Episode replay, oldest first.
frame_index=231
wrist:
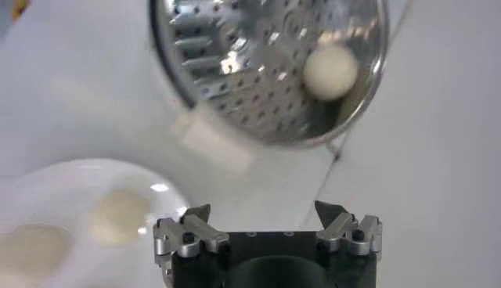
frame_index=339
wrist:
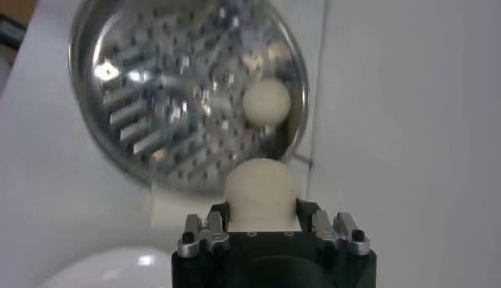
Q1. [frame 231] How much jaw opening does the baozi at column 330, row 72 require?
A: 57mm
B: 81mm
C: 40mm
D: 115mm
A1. B: 81mm

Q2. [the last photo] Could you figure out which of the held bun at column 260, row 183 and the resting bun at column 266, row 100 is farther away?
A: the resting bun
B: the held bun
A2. A: the resting bun

